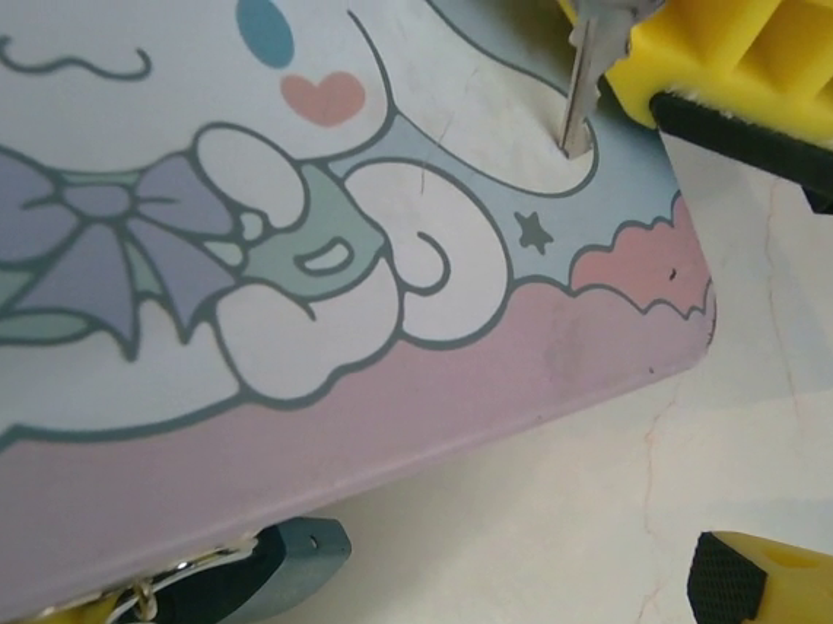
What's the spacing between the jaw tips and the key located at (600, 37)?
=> 3.1 in away.
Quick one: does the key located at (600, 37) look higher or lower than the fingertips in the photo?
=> In the photo, the key located at (600, 37) appears higher than the fingertips.
